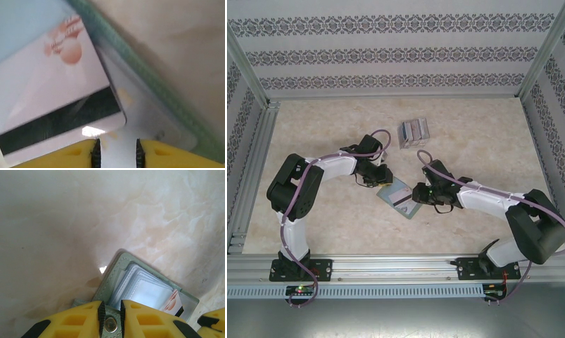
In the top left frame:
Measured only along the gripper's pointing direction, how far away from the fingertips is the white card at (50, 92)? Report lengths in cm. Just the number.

3.8

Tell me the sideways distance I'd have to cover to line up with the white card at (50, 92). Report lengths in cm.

left: 3.4

